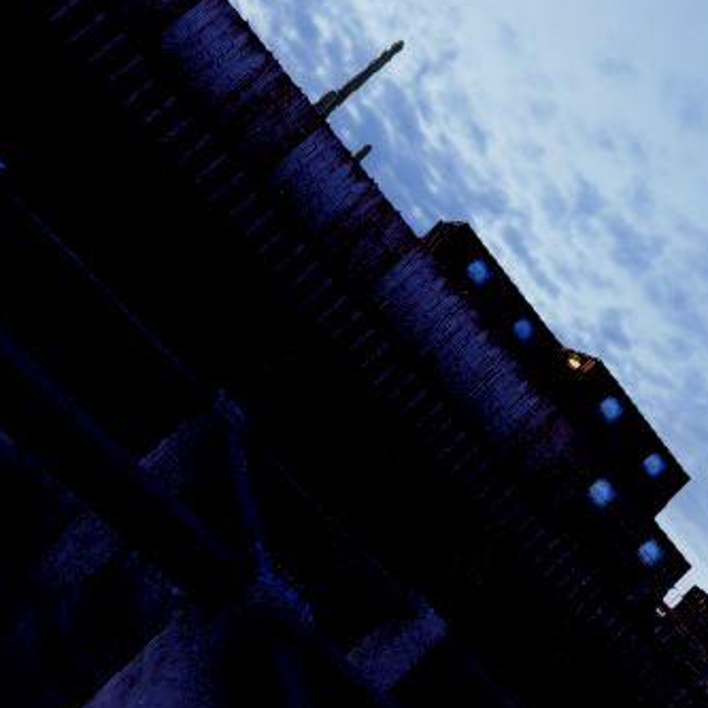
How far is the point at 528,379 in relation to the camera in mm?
19596

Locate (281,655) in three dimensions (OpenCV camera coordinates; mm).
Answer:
(-498, 2093, 5076)

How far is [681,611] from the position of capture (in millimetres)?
38332

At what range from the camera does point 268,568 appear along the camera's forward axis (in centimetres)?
574

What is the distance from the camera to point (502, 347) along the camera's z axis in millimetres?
19193

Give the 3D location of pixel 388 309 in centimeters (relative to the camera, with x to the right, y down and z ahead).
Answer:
(94, -125, 1809)

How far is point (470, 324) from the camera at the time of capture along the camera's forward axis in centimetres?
1878

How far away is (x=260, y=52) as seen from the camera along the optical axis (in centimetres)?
1584

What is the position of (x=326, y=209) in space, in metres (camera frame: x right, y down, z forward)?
(-0.68, -3.74, 17.09)

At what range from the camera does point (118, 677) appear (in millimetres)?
5965

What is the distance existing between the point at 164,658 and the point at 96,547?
16.7 feet

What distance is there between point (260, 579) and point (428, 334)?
13471 mm

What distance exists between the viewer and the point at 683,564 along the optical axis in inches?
885

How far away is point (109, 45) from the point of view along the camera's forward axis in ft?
42.2

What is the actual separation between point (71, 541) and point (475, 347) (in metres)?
11.9

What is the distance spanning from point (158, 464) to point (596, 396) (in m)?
17.1

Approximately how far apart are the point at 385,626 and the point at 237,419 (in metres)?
4.70
